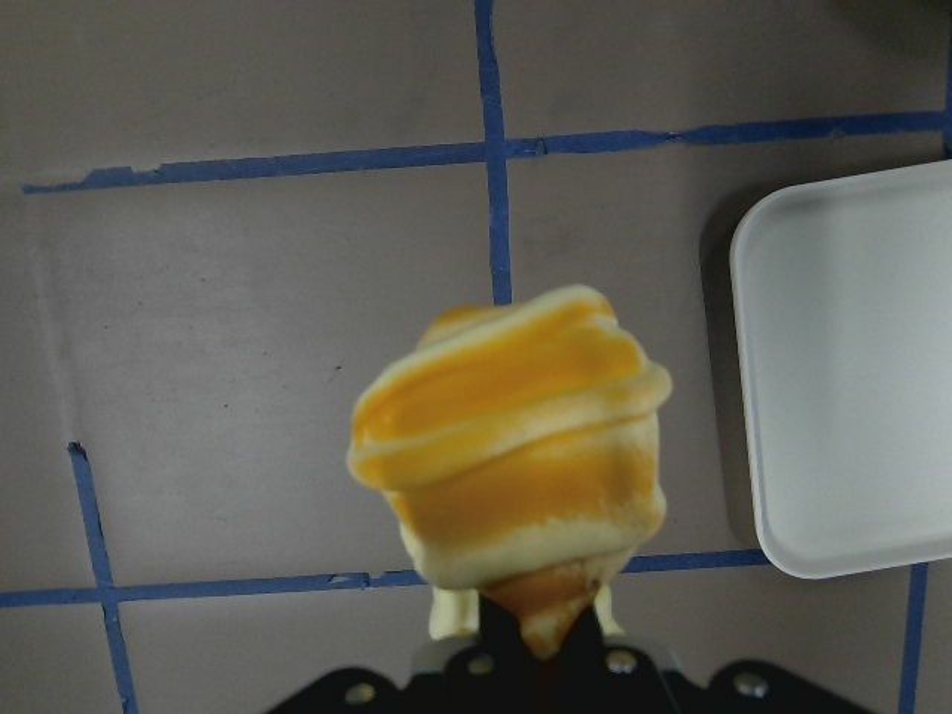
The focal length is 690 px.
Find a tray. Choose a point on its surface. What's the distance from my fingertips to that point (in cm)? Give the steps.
Where the fingertips would meet: pixel (531, 610), depth ≈ 16.0 cm
Tray: pixel (841, 264), depth ≈ 36.8 cm
Ahead = object depth - fingertip depth = 36.8 - 16.0 = 20.8 cm
Right of the fingertips ≈ 18.0 cm
Down from the fingertips ≈ -10.7 cm
Distance = sqrt(ahead^2 + right^2 + down^2) = sqrt(20.8^2 + 18.0^2 + (-10.7)^2) = 29.5 cm
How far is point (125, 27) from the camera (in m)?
0.343
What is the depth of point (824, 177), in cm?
36.0
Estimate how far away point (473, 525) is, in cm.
12.6
